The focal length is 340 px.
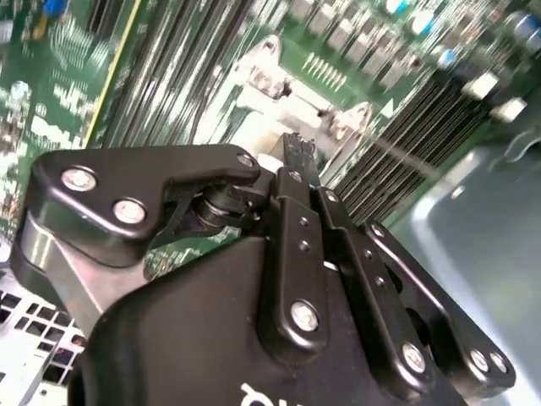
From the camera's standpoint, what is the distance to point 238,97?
6.32 inches

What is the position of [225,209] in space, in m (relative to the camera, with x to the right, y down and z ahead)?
(-0.015, 0.003, 0.115)

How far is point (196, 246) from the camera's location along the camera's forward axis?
219mm

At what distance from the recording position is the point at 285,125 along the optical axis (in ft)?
0.545

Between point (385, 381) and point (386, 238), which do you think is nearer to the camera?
point (385, 381)

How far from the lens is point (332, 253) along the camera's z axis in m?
0.108

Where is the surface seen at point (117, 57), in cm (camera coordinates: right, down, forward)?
(-5.7, -5.4, 12.5)

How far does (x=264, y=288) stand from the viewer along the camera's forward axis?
0.076m

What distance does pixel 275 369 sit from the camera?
2.42 inches

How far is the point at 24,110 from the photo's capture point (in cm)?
16.9

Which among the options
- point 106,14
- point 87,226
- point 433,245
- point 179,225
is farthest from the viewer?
point 433,245

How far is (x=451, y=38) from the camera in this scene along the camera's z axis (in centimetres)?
15.0

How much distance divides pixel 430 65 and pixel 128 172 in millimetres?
146

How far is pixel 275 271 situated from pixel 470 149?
0.515 ft

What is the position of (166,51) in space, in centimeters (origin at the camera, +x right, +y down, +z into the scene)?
(-4.7, -6.8, 15.1)

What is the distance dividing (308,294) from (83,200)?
0.051 metres

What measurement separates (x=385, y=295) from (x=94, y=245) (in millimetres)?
70

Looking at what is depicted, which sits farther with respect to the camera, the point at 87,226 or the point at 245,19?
the point at 245,19

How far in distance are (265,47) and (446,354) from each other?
137 mm

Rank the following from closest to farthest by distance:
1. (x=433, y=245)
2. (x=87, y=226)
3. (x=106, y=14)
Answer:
1. (x=87, y=226)
2. (x=106, y=14)
3. (x=433, y=245)

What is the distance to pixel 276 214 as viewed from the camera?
0.102m
